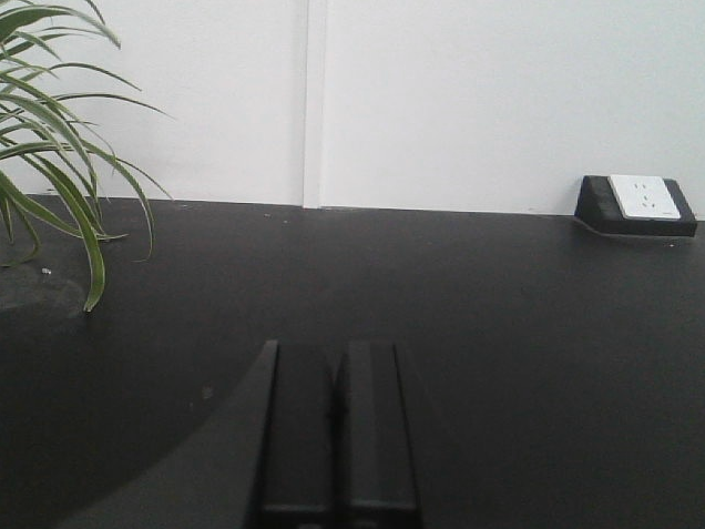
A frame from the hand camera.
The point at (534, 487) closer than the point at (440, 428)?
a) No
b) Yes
a) No
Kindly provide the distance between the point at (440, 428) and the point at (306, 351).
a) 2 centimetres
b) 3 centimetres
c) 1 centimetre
b) 3 centimetres
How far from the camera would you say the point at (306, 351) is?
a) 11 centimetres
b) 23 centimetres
a) 11 centimetres
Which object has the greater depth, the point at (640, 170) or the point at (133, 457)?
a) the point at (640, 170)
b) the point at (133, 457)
a) the point at (640, 170)
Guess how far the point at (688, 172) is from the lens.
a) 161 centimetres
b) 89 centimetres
b) 89 centimetres
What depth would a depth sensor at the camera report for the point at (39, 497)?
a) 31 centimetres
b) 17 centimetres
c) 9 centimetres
a) 31 centimetres
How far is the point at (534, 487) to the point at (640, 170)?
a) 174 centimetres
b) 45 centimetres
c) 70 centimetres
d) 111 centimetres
c) 70 centimetres
